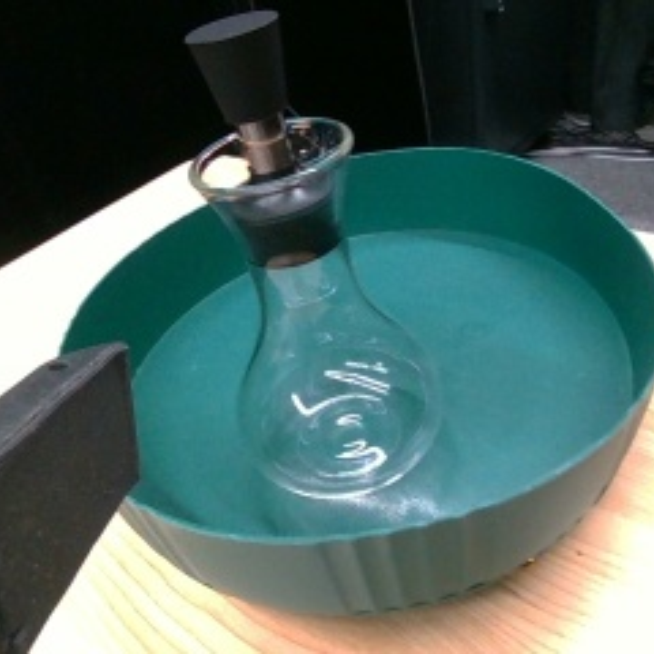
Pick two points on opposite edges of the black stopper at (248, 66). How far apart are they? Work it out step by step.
True size: about 2.2 cm
Opposite edges: (204, 76), (282, 60)
Size in pixels = sqrt((282 - 204)^2 + (76 - 60)^2) = 80 px
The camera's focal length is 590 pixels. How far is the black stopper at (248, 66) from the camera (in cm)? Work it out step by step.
Depth = focal length * true size / size in pixels = 590 * 2.2 / 80 = 16.2 cm
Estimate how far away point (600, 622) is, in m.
0.229
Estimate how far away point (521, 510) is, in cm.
18.5
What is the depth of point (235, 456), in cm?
28.7
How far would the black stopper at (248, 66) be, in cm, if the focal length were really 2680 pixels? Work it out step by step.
Depth = focal length * true size / size in pixels = 2680 * 2.2 / 80 = 73.7 cm
